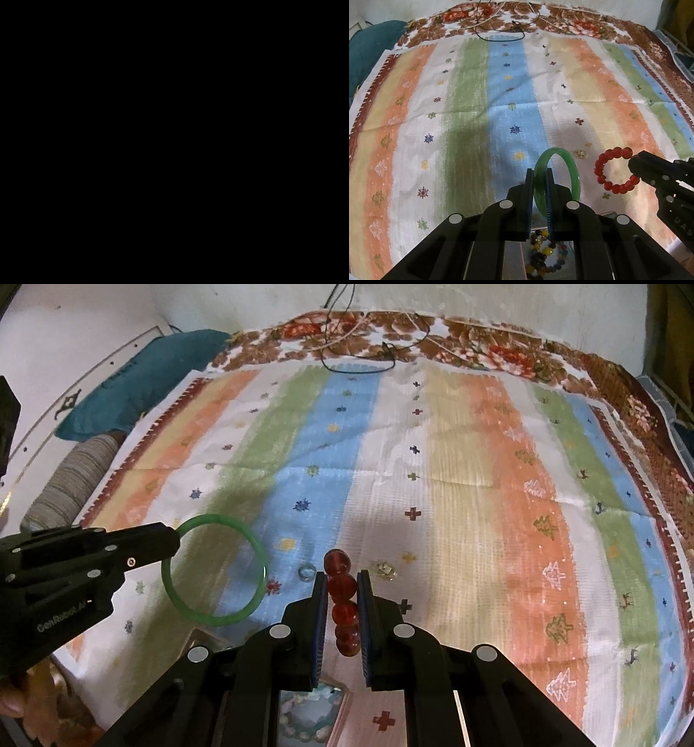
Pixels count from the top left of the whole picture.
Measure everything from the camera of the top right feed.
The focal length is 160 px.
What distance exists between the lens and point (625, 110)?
15.13 inches

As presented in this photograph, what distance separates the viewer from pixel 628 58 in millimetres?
575

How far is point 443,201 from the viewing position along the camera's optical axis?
9.56 inches

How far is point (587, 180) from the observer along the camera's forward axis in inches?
11.03

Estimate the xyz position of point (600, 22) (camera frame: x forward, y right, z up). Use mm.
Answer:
(675, 440, 682)

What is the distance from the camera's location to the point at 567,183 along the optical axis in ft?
0.911

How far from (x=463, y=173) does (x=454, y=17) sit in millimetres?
802

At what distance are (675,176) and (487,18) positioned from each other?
878 mm

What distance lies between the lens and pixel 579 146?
1.038 ft

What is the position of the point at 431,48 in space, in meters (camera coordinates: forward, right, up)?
(0.497, -0.365, 0.353)

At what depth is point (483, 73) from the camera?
0.421m

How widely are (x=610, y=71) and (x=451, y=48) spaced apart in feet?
1.939

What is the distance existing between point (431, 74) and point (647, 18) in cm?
140.8

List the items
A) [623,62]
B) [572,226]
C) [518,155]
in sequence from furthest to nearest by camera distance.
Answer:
1. [623,62]
2. [518,155]
3. [572,226]

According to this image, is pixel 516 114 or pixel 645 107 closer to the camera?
pixel 516 114

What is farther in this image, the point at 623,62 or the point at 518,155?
the point at 623,62

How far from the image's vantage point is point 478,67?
17.11 inches
